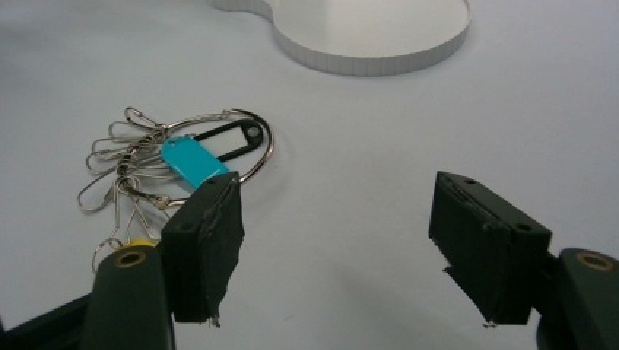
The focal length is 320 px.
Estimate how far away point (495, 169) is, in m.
0.178
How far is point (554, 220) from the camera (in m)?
0.156
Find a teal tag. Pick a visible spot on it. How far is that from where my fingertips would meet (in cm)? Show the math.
Where the fingertips would meet: at (334, 193), depth ≈ 11.2 cm
Teal tag: at (186, 156), depth ≈ 18.2 cm
Forward = object depth - fingertip depth = 18.2 - 11.2 = 7.0 cm
Right of the fingertips ≈ -7.9 cm
Down from the fingertips ≈ -1.7 cm
Distance = √(forward² + right² + down²) = √(7.0² + (-7.9)² + (-1.7)²) = 10.7 cm
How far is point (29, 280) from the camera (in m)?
0.156
